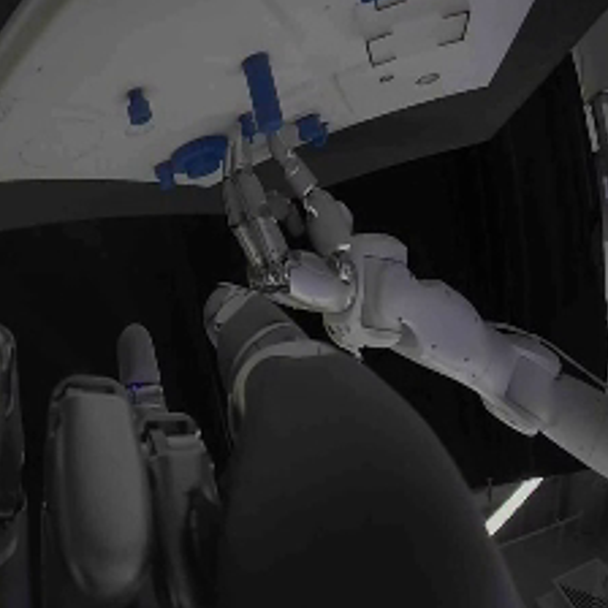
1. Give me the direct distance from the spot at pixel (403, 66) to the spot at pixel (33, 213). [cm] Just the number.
37.3
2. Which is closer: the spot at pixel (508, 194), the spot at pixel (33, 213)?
spot at pixel (33, 213)
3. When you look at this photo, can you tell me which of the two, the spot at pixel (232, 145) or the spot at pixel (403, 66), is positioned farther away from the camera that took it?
spot at pixel (232, 145)
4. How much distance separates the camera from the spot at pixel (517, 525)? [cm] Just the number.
222.4
